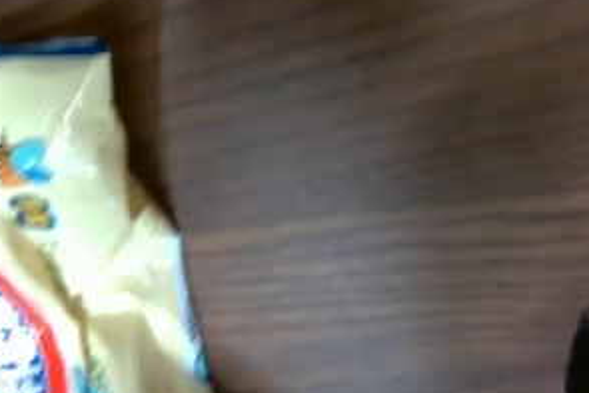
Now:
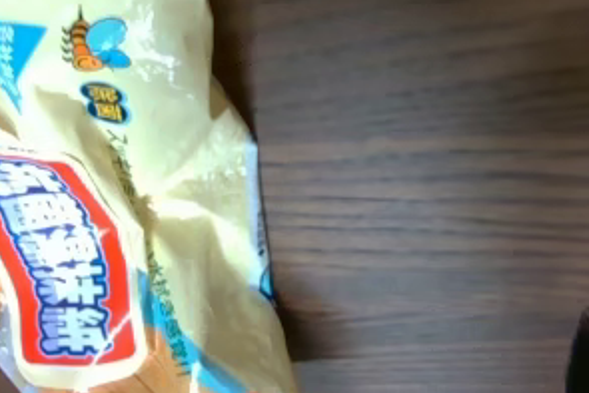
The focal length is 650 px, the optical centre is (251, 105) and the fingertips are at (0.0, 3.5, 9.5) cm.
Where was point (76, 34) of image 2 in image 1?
[2, 154]
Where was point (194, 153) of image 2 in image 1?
[120, 251]
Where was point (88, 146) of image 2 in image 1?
[20, 253]
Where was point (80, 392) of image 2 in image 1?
out of view
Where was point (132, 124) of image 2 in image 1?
[59, 230]
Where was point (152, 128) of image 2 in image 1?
[78, 232]
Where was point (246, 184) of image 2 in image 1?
[173, 275]
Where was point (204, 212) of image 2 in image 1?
[135, 305]
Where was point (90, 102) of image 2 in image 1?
[18, 214]
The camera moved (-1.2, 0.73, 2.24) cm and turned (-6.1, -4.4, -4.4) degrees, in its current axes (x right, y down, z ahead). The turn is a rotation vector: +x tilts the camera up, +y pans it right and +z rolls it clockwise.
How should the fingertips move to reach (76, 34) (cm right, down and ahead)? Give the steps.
Match in image 1: (2, 154)
Lens distortion: small
With the camera's turn undone = (2, 154) rotated by (6.1, 4.4, 4.4) degrees = (58, 68)
Disparity in y = 68 - 34 = 34 px
Pixels from centre = 68 - 105 = -37 px
Depth = (focal length * move down - pixels from centre * move ahead) / disparity = (650 * 0.73 - (-37) * 2.24) / 34 = (474.5 - (-82.88)) / 34 = 557.38 / 34 = 16.4 cm
Right of the camera = (x - centre x) * depth / focal length = (76 - 251) * 16.4 / 650 = -4.4 cm
Down from the camera = (y - centre y) * depth / focal length = (34 - 105) * 16.4 / 650 = -1.8 cm
From the fingertips = (right, down, depth) - fingertips = (-4.4, -1.8, 16.4) - (0.0, 3.5, 9.5) = (-4.4, -5.3, 6.9) cm
Between the fingers? no
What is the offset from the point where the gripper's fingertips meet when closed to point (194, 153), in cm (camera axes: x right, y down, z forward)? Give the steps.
Match in image 1: (120, 251)
Lens distortion: small
With the camera's turn undone = (120, 251) rotated by (6.1, 4.4, 4.4) degrees = (165, 170)
Disparity in x = 165 - 194 = -29 px
Pixels from centre = 165 - 251 = -86 px
Depth = (focal length * move right - pixels from centre * move ahead) / disparity = (650 * (-1.2) - (-86) * 2.24) / (-29) = (-780 - (-192.64)) / (-29) = -587.36 / (-29) = 20.3 cm
Right of the camera = (x - centre x) * depth / focal length = (194 - 251) * 20.3 / 650 = -1.8 cm
Down from the camera = (y - centre y) * depth / focal length = (153 - 105) * 20.3 / 650 = 1.5 cm
From the fingertips = (right, down, depth) - fingertips = (-1.8, 1.5, 20.3) - (0.0, 3.5, 9.5) = (-1.8, -2.0, 10.8) cm
Between the fingers? no
